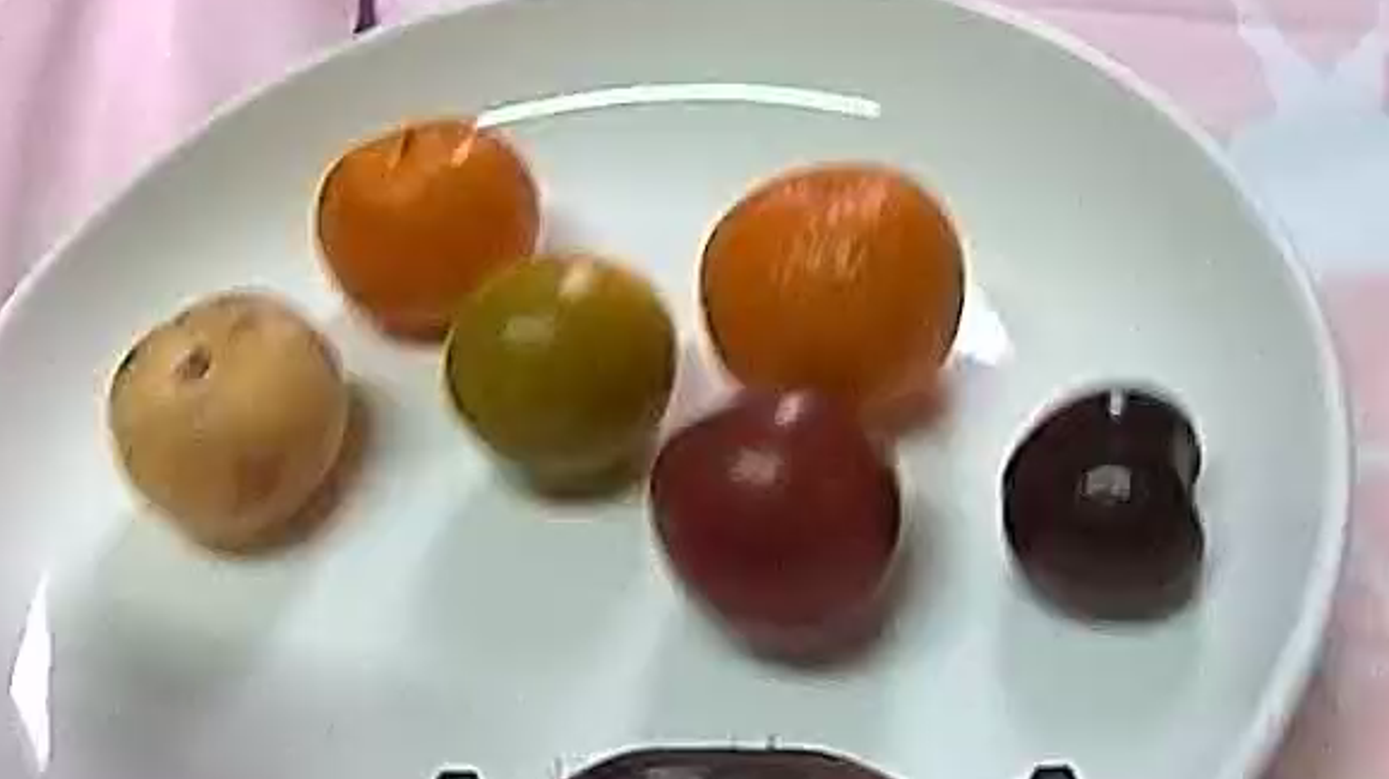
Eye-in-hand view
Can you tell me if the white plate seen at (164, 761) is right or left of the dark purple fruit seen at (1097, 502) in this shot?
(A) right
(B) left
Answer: (B) left
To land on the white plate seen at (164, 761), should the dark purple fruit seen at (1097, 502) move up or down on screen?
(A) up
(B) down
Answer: (B) down
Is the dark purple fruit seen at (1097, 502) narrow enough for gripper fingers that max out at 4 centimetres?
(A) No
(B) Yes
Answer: (B) Yes
